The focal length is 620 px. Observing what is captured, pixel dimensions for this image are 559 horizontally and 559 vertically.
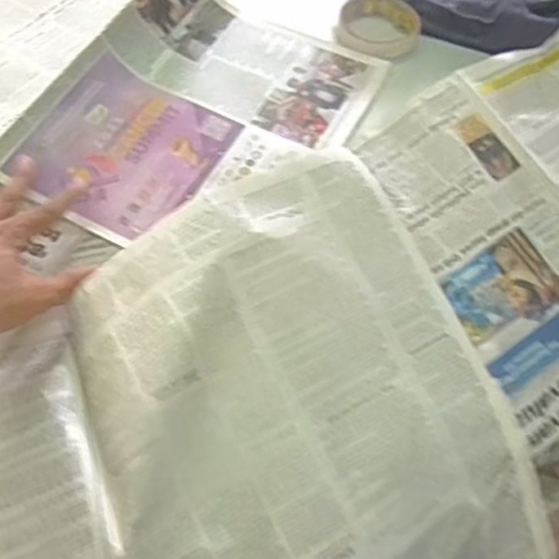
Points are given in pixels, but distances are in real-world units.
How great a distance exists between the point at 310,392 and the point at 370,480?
0.078 metres

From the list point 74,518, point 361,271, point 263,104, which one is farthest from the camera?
point 263,104

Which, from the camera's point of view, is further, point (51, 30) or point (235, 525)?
point (51, 30)

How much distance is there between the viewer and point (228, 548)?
16.67 inches

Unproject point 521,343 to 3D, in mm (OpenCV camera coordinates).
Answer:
(202, 54, 519)

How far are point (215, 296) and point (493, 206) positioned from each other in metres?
0.273

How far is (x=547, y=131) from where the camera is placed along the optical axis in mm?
600

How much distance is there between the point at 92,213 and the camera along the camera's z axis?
1.790 feet

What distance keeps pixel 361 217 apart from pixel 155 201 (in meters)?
0.184

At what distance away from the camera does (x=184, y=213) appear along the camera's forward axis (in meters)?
0.478

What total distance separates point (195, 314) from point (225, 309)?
0.024m

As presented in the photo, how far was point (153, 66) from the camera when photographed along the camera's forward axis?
2.053 ft

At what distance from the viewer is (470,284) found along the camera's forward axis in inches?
21.12

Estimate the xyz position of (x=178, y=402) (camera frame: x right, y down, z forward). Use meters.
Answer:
(-0.070, 0.085, 0.427)

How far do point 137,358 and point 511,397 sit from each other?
30.1cm

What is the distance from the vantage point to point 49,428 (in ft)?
1.450

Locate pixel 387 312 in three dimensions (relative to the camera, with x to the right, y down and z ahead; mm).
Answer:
(88, 27, 505)

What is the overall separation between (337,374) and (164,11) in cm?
41.9

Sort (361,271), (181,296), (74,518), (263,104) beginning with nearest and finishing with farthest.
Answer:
(74,518)
(181,296)
(361,271)
(263,104)

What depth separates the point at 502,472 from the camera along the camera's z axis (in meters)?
0.498

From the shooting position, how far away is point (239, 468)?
434mm

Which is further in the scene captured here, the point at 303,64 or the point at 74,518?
the point at 303,64
